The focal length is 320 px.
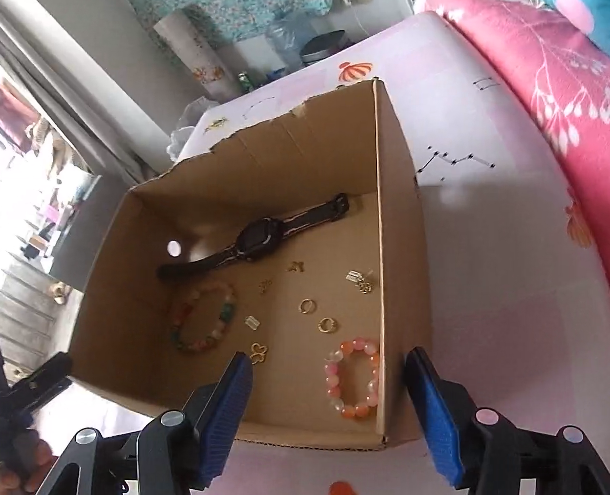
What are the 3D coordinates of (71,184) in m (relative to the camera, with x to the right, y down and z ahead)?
(-1.270, -0.377, 1.347)

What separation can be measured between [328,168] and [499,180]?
14.7 cm

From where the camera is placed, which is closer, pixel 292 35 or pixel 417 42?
pixel 417 42

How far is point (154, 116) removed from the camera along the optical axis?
58.67 inches

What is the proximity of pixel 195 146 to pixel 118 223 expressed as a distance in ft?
1.064

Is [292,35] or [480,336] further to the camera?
[292,35]

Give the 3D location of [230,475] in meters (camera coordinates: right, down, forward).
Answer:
(-0.066, 0.186, 0.206)

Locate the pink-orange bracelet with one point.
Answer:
(353, 385)

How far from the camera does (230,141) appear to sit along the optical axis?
25.5cm

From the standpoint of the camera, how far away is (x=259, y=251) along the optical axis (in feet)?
0.995

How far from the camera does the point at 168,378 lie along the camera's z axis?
0.288 meters

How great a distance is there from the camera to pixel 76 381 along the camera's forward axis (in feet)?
0.678

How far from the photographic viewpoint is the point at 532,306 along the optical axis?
16.5cm

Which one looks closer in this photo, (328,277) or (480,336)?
(480,336)

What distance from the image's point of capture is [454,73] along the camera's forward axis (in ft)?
1.011

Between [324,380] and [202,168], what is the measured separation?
21.7cm

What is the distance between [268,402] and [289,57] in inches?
70.41

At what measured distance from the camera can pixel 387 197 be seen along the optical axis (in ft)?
0.470
